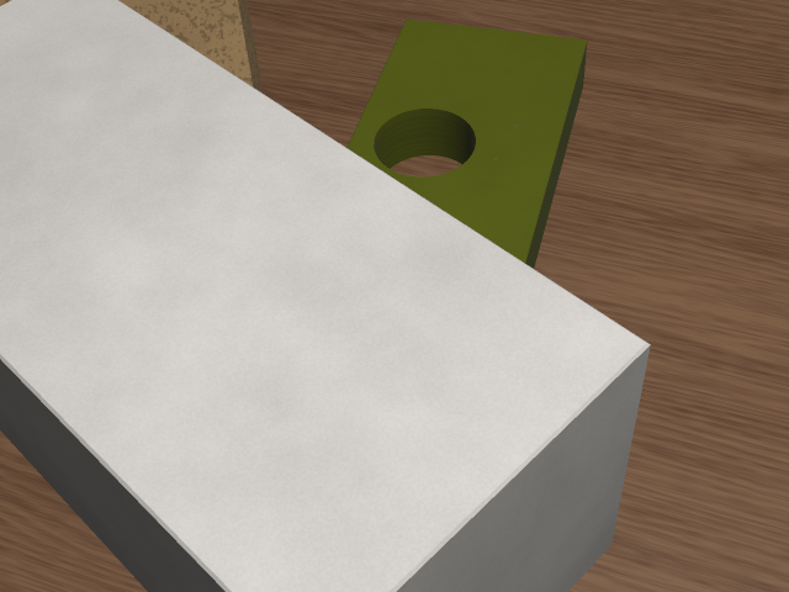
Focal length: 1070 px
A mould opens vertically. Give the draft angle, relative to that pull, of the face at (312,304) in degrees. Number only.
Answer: 90
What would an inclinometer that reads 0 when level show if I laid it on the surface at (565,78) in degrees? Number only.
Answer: 0
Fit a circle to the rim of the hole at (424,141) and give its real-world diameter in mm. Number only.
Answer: 42
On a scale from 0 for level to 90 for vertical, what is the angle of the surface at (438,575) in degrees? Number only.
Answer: 90
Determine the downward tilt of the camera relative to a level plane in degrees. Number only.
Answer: 49
